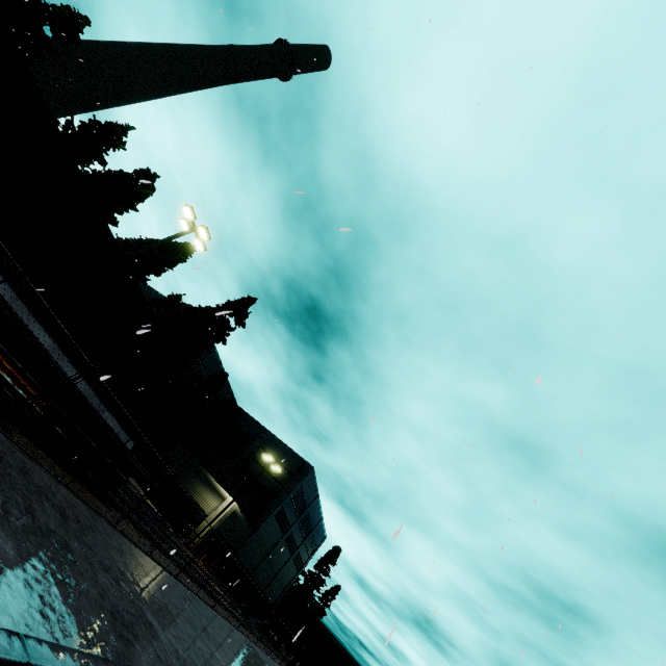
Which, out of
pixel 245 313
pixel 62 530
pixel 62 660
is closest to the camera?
pixel 62 660

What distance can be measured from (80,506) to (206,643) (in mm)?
5764

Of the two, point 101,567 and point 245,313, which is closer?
point 101,567

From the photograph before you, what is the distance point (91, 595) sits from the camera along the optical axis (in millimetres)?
5254

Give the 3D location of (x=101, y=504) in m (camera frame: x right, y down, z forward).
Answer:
(-7.47, 5.53, 10.75)

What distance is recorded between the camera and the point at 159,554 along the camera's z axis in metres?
13.7

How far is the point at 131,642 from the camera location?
211 inches

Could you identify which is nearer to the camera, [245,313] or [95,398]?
[95,398]

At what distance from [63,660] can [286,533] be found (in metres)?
47.3

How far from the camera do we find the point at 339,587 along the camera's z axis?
7975 centimetres

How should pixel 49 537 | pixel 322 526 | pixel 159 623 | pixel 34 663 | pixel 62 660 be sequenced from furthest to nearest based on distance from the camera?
pixel 322 526 > pixel 159 623 > pixel 49 537 > pixel 62 660 > pixel 34 663

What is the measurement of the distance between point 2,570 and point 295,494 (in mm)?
42791

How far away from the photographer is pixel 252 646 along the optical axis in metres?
20.0

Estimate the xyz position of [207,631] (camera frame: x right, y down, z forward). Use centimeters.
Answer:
(-430, 1022, 1141)

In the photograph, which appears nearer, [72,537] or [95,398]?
[72,537]

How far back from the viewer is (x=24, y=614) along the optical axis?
11.5ft

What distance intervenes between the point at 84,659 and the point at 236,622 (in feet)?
75.9

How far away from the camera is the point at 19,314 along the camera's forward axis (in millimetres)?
7539

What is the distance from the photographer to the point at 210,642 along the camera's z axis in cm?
1057

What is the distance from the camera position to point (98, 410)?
972 centimetres

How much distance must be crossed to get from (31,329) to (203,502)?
3029cm

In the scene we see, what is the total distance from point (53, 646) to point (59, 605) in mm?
944

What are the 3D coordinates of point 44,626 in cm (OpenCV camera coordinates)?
(-316, 322, 365)
